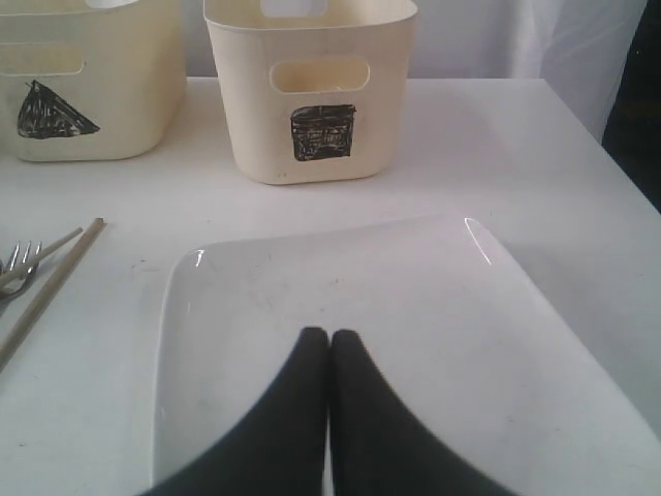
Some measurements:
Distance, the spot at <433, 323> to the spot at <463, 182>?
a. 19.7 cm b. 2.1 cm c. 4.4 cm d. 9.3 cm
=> a.
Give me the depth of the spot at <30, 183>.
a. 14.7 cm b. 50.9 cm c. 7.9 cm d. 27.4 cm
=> b.
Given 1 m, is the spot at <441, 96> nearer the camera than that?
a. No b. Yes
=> b.
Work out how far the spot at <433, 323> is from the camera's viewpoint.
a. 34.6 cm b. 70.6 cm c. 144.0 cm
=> a.
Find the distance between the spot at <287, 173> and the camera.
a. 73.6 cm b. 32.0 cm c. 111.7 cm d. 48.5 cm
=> d.
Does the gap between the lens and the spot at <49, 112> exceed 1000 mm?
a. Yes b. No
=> b.
